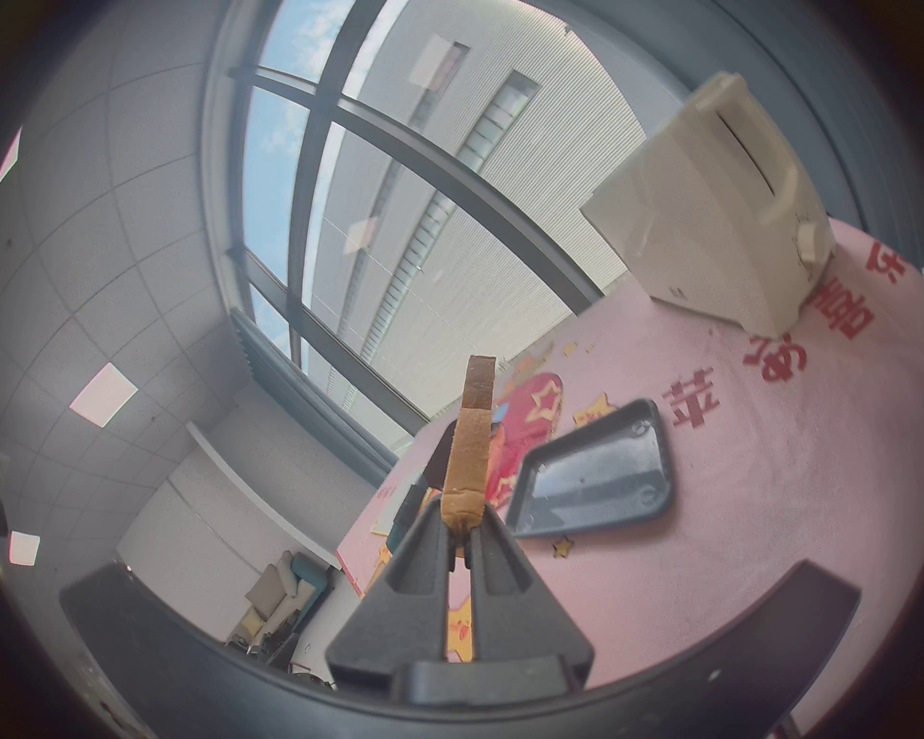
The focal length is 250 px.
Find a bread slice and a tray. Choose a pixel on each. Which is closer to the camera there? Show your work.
Bread slice: at (469, 443), depth ≈ 8.7 cm
Tray: at (598, 470), depth ≈ 18.8 cm
Comparison: 8.7 < 18.8
Answer: bread slice
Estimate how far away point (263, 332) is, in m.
2.181
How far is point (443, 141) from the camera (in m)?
0.669
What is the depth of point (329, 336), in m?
1.730
